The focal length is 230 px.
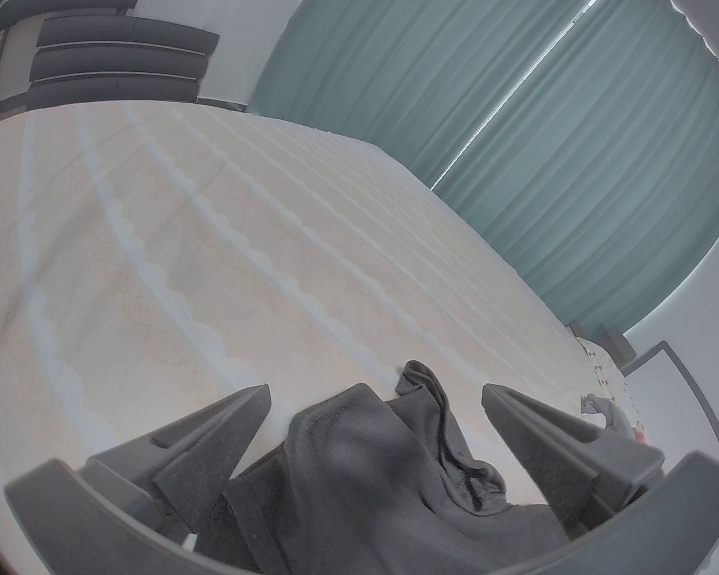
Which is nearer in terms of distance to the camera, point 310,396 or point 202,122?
point 310,396

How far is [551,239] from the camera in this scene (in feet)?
3.524

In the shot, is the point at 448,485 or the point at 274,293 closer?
the point at 448,485

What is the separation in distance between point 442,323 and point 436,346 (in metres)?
0.046

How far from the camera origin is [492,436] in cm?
18.8

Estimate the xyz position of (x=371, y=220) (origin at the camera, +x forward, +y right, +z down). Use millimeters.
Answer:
(357, 18, -105)

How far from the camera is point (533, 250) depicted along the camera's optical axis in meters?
1.149

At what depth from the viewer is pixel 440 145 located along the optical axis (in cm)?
112.9

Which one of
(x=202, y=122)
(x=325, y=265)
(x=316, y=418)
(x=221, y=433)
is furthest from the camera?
(x=202, y=122)

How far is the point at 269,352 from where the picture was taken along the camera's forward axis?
14.2cm

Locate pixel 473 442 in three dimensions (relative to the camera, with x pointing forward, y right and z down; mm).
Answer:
(174, 101, 143)

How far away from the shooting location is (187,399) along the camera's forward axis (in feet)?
0.319

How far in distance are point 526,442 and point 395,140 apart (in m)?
1.496

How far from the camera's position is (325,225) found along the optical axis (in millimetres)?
276

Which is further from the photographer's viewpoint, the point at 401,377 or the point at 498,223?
the point at 498,223

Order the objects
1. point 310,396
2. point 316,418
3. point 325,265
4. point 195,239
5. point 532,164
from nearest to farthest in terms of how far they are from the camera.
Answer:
point 316,418 < point 310,396 < point 195,239 < point 325,265 < point 532,164

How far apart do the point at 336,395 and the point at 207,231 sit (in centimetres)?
16.1

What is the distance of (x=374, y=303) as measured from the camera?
0.228 metres

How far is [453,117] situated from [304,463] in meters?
1.486

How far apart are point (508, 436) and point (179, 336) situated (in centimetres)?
16.8

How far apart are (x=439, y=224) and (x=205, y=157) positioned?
0.557 metres

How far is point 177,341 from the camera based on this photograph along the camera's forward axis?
4.41 inches

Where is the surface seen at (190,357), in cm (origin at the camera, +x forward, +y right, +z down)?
(11.1, -9.4, 3.9)
